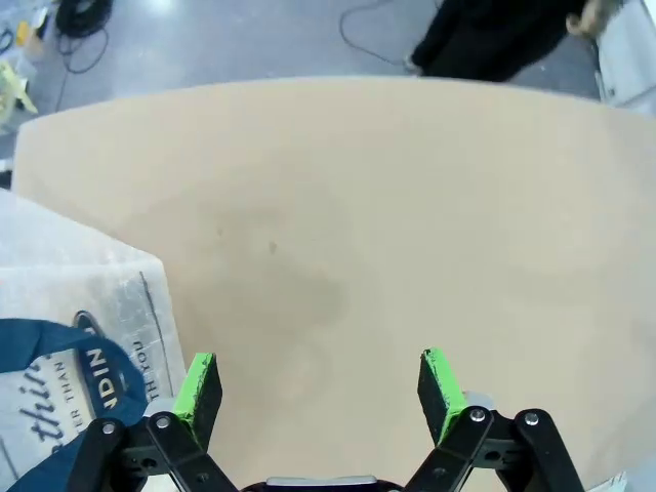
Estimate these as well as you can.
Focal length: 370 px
| point (244, 439) range from camera (m) | 0.38 |
| point (637, 233) distance from lens (m) | 0.42 |
| more remote of point (31, 114) and point (402, 343) | point (31, 114) |
| camera depth of point (457, 161) (m) | 0.40 |
| point (343, 282) distance to camera (m) | 0.39 |
